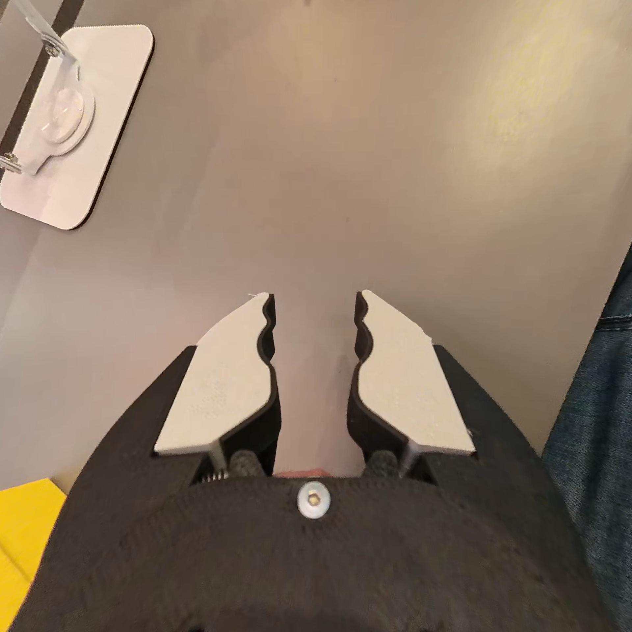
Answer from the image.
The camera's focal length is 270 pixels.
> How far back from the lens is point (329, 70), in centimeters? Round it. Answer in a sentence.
The photo places point (329, 70) at a depth of 20cm.
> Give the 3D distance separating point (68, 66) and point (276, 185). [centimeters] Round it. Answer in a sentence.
Point (68, 66) and point (276, 185) sit about 32cm from each other.
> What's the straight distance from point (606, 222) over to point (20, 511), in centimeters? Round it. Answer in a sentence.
The actual distance between point (606, 222) and point (20, 511) is close to 43cm.
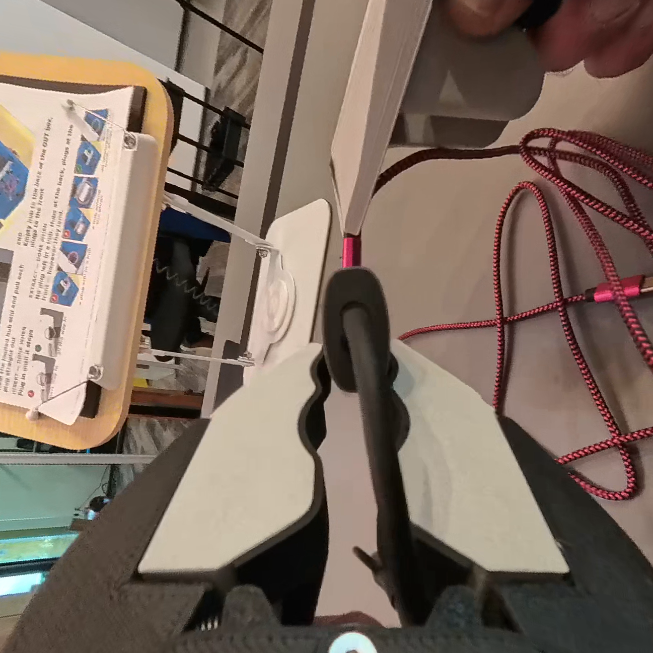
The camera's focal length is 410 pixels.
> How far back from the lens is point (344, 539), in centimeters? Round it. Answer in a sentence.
The photo places point (344, 539) at a depth of 31cm.
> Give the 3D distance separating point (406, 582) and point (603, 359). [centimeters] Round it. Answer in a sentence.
Point (406, 582) and point (603, 359) sit about 16cm from each other.
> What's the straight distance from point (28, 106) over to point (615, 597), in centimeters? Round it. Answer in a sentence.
The actual distance between point (28, 106) and point (615, 597) is close to 52cm.
